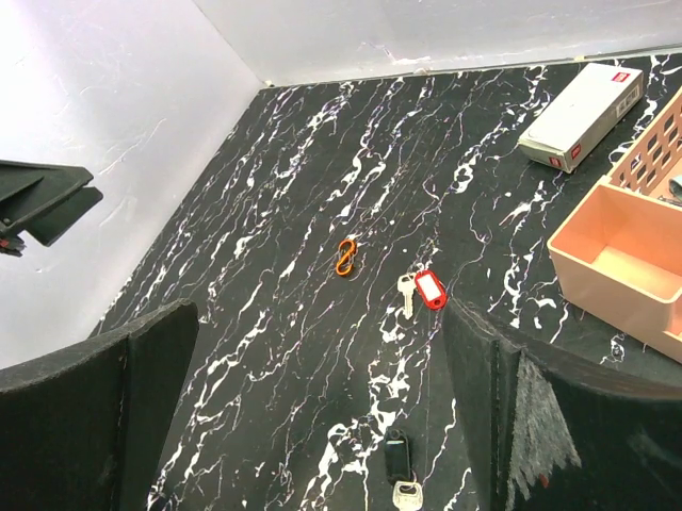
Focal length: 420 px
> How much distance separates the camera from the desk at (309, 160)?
The desk at (309, 160) sits about 67.4 cm away.
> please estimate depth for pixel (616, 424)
6.1 cm or so.
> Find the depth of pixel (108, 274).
About 79.0 cm from the camera.
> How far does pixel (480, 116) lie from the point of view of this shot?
The camera is 52.6 cm from pixel (480, 116).
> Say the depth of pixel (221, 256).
Around 66.7 cm.
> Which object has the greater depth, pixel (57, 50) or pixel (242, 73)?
It's pixel (242, 73).
